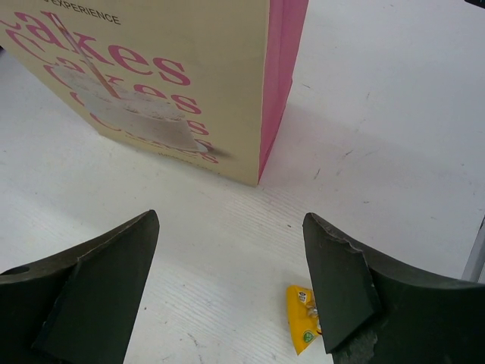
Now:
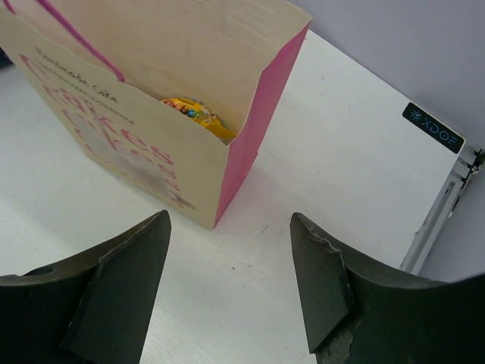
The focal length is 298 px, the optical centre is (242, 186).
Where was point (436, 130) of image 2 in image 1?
out of view
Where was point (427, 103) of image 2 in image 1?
out of view
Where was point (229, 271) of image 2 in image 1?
[286, 230]
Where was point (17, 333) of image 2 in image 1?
on the gripper
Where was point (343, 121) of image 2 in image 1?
[388, 27]
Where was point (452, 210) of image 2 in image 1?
out of view
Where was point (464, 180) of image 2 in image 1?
out of view
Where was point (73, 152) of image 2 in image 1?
[84, 133]
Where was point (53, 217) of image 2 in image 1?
[79, 206]
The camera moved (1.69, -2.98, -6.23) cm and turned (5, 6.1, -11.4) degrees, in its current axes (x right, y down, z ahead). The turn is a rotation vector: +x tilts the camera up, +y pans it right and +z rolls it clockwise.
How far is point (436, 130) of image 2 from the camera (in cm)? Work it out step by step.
Same point in image 1: out of view, so can't triangulate
Depth: about 48.9 cm
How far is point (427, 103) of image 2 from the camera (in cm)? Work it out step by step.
Same point in image 1: out of view, so can't triangulate
Depth: about 49.0 cm
